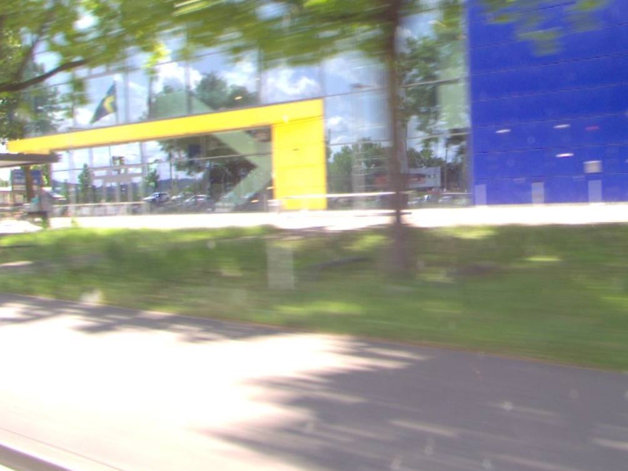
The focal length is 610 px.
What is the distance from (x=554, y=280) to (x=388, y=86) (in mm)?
3524

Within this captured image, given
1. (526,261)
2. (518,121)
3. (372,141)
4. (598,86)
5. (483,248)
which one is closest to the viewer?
(526,261)

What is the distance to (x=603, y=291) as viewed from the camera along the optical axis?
707cm

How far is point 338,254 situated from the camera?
11534 millimetres

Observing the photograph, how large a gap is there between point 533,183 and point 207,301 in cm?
1801

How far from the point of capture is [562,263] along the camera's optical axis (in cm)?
919

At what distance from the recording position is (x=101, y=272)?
35.8 ft

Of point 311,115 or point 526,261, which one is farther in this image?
point 311,115

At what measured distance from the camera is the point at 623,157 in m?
20.8

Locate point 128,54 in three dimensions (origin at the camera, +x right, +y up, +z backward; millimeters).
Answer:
(-2936, 2804, -10265)

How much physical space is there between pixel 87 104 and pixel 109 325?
10.8 meters

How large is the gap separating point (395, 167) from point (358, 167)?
34.7 ft

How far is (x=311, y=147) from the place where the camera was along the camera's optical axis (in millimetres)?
29729

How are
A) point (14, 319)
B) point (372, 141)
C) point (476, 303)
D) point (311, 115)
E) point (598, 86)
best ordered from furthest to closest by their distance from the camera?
point (311, 115) > point (372, 141) > point (598, 86) > point (14, 319) > point (476, 303)

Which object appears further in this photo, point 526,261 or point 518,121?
point 518,121

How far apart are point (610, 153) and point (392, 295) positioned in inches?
673

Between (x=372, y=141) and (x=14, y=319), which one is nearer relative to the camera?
(x=14, y=319)

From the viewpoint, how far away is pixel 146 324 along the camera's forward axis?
286 inches

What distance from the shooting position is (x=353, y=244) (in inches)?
491

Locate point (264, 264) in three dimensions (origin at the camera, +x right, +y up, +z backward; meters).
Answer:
(-0.82, -0.48, -10.98)

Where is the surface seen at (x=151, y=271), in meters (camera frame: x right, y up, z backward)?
(-2.53, -0.53, -10.23)

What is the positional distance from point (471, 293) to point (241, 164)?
48586 millimetres

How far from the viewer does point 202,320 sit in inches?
286
